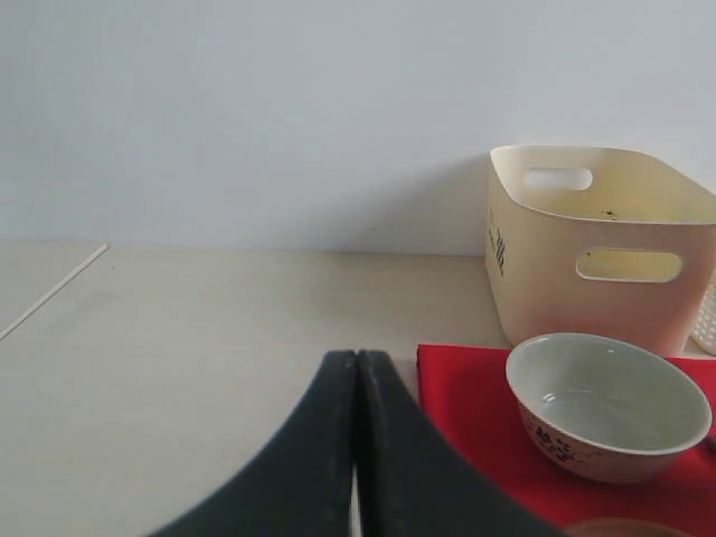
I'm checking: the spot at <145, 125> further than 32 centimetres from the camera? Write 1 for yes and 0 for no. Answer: 1
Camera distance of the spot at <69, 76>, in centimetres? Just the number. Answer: 64.2
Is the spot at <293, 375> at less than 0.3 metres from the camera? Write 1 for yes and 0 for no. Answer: 0
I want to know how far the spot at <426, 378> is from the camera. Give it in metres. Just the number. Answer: 0.458
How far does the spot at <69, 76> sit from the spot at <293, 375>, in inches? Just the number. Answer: 17.5
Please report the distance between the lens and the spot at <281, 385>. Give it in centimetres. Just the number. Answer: 46.7
